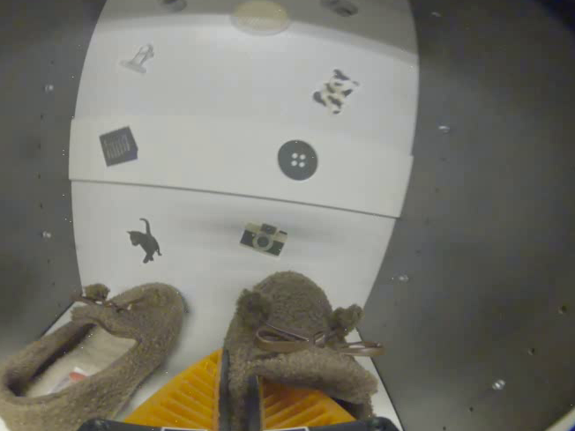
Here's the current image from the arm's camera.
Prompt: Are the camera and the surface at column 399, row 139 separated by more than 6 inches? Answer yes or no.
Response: Yes

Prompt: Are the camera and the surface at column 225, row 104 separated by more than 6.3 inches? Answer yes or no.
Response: Yes

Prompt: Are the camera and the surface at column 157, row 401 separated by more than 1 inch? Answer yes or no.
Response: Yes

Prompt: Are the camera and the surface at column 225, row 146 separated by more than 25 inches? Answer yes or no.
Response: No

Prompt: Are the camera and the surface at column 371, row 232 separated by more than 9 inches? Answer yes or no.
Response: Yes

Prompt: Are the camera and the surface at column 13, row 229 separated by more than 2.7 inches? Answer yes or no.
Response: Yes

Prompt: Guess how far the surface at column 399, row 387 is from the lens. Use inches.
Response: 8.2 inches

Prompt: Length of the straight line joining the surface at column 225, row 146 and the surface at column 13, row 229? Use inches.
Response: 8.3 inches

